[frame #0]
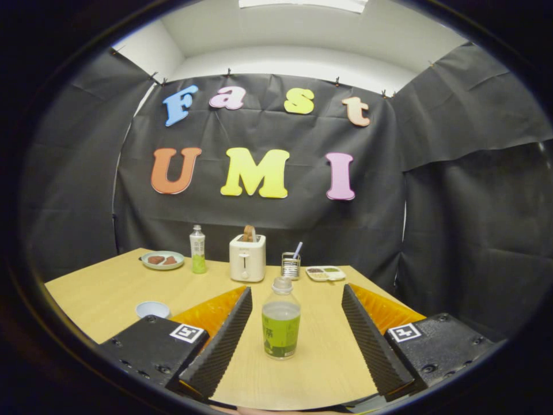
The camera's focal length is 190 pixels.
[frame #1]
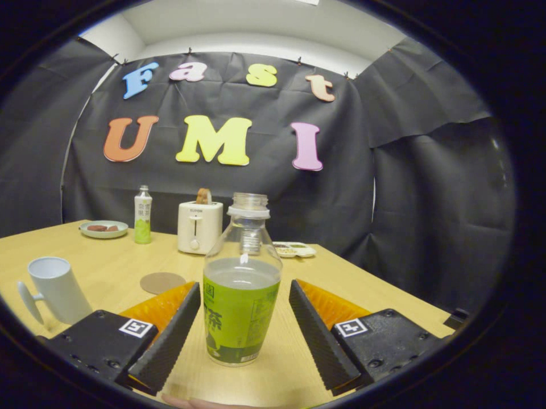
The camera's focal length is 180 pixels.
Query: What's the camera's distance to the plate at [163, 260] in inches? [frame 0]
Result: 26.8
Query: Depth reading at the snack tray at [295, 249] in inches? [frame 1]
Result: 23.7
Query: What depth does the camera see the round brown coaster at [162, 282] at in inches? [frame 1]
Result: 10.8
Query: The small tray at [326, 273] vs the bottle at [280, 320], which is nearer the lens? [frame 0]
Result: bottle
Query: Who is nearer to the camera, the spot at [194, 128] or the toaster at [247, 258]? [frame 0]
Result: toaster at [247, 258]
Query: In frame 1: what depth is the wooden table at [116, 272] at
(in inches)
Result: 9.7
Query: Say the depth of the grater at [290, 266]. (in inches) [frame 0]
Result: 27.4
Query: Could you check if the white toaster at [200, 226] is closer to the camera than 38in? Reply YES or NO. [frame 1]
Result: YES.
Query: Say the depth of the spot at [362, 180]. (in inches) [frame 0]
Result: 37.7
